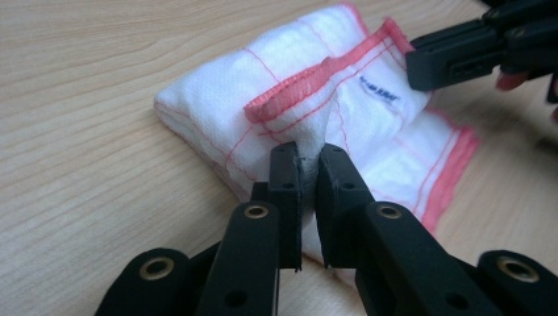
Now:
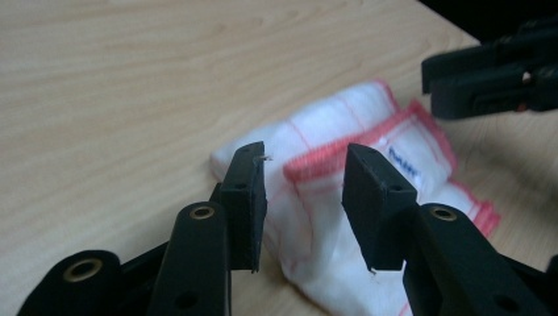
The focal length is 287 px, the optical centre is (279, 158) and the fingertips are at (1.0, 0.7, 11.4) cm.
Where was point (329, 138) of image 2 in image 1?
[297, 66]
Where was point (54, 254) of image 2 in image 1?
out of view
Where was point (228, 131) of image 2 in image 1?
[167, 53]
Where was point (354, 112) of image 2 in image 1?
[322, 37]
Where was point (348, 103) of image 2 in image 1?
[314, 27]
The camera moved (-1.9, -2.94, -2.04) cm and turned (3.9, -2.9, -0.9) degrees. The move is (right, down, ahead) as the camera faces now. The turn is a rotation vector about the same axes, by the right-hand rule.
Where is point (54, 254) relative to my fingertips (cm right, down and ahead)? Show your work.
Match in image 1: out of view, so can't triangulate
Depth ~ 12.2 cm
Right of the camera ~ -9.7 cm
Down from the camera ~ 4.2 cm
Offset = (right, down, depth) - fingertips = (-9.7, 4.2, 12.2) - (1.0, 0.7, 11.4) = (-10.7, 3.5, 0.8) cm
If I closed now, would that point be between the fingertips? no
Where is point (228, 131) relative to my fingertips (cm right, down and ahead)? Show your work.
Match in image 1: (167, 53)
Lens distortion: small
With the camera's turn undone = (167, 53) rotated by (-3.9, 2.9, 0.9) degrees = (187, 75)
Disparity in y = 75 - 131 = -56 px
Pixels from centre = 75 - 158 = -83 px
Depth = (focal length * move down - pixels from centre * move ahead) / disparity = (287 * (-2.94) - (-83) * (-2.04)) / (-56) = (-843.78 - 169.32) / (-56) = -1013.1 / (-56) = 18.1 cm
Right of the camera = (x - centre x) * depth / focal length = (228 - 279) * 18.1 / 287 = -3.2 cm
Down from the camera = (y - centre y) * depth / focal length = (131 - 158) * 18.1 / 287 = -1.7 cm
Offset = (right, down, depth) - fingertips = (-3.2, -1.7, 18.1) - (1.0, 0.7, 11.4) = (-4.2, -2.4, 6.7) cm
If I closed now, would that point be between the fingertips? no
